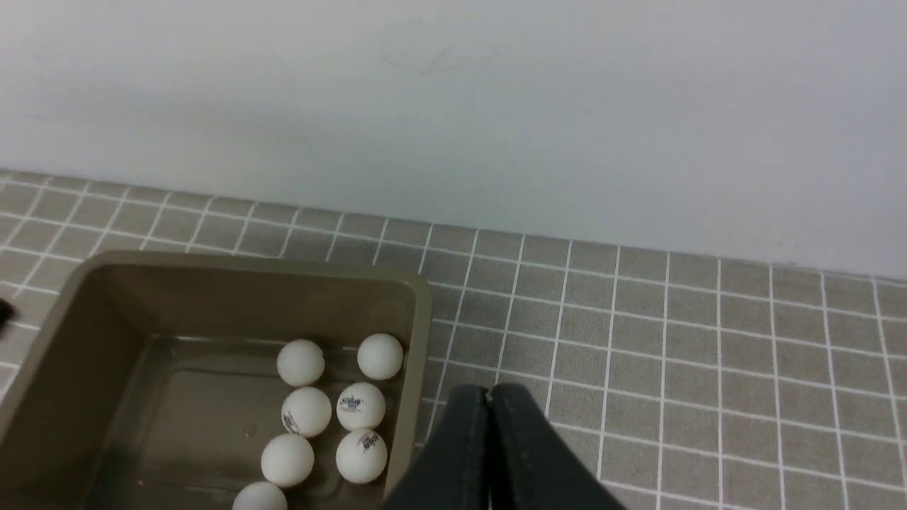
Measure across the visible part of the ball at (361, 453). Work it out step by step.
Real size ~ 4.0 cm
Opposite edges: (361, 429), (361, 483)
Apparent size = 483 - 429 = 54 px
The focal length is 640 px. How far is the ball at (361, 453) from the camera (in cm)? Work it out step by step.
Distance = focal length * real size / apparent size = 640 * 4.0 / 54 = 47.4 cm
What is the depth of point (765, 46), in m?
0.415
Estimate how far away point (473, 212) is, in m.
0.633
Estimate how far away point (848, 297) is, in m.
0.612
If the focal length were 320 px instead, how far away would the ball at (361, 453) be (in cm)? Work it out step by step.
Distance = focal length * real size / apparent size = 320 * 4.0 / 54 = 23.7 cm
